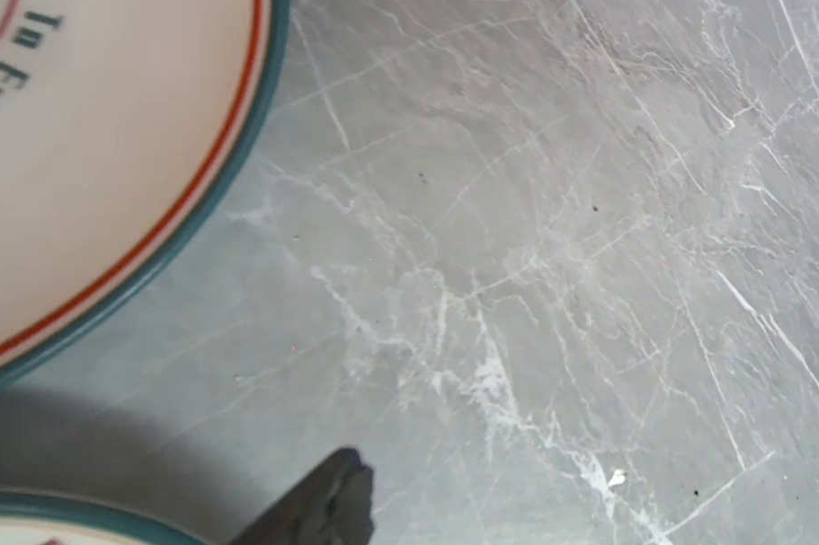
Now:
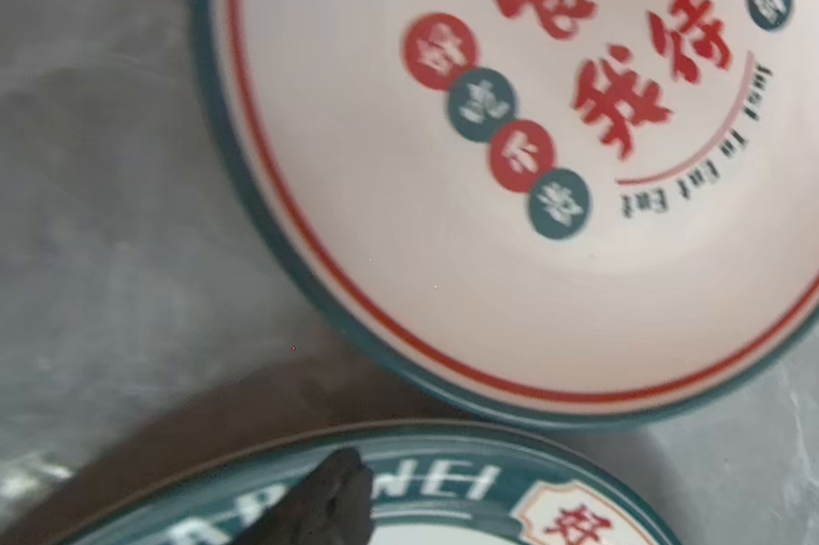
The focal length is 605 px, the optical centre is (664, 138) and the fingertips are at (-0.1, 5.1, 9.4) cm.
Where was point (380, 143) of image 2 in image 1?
out of view
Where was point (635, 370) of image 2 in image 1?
out of view
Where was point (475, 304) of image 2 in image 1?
out of view
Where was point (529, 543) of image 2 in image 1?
out of view
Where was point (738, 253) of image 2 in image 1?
[108, 156]
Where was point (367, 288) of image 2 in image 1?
out of view
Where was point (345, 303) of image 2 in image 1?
out of view
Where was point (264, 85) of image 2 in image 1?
out of view
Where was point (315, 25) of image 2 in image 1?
out of view
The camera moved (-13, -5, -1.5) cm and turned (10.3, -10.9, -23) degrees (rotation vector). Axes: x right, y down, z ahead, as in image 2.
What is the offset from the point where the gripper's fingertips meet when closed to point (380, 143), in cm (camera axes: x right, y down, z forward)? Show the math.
In image 1: out of view, so can't triangulate
Depth by eye ≈ 15.2 cm
Right of the camera = (x − centre x) × depth ÷ focal length = (380 − 664) × 15.2 ÷ 605 = -7.1 cm
Down from the camera = (y − centre y) × depth ÷ focal length = (143 − 138) × 15.2 ÷ 605 = 0.1 cm
From the fingertips = (right, down, depth) − fingertips = (-7.1, 0.1, 15.2) − (-0.1, 5.1, 9.4) = (-7.0, -5.0, 5.8) cm
Would the fingertips close on that exact spot? no
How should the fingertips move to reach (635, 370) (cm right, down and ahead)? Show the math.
In image 1: out of view, so can't triangulate
Depth by eye ≈ 16.7 cm
Right of the camera ≈ -0.8 cm
Down from the camera ≈ 6.0 cm
From the fingertips = (right, down, depth) − fingertips = (-0.8, 6.0, 16.7) − (-0.1, 5.1, 9.4) = (-0.7, 0.9, 7.3) cm
Would the fingertips close on that exact spot? no
